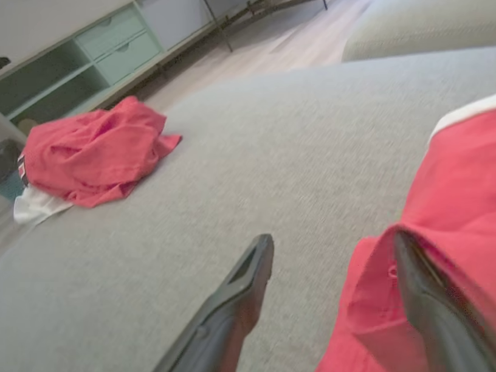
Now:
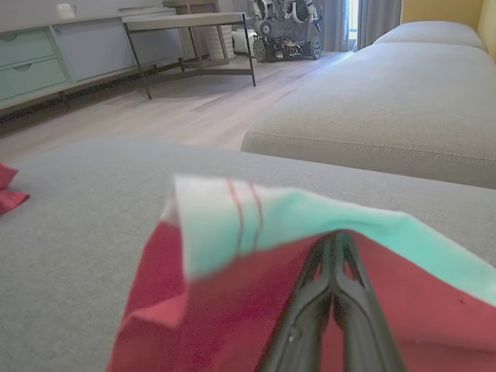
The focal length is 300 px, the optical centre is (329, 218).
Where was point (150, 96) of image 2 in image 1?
[231, 48]
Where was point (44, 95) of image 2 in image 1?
[146, 70]
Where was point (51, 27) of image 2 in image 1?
[135, 1]
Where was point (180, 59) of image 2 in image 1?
[249, 3]
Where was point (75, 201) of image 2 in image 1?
[222, 132]
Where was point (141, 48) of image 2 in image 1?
[213, 0]
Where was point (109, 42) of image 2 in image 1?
[184, 2]
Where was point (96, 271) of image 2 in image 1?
[269, 181]
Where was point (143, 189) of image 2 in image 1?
[278, 110]
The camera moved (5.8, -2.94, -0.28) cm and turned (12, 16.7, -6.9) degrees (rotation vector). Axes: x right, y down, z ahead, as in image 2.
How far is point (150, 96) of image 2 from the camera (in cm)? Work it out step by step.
Match in image 1: (231, 48)
Lens distortion: small
With the camera's turn undone = (231, 48) rotated by (-12, -16.7, 6.9) degrees = (157, 91)
Shift in x = 157 - 150 = 7 px, too small to triangulate
Estimated depth: about 201.0 cm
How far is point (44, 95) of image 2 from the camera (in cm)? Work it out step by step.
Match in image 1: (146, 70)
Lens distortion: too large to triangulate
Estimated depth: about 167.9 cm
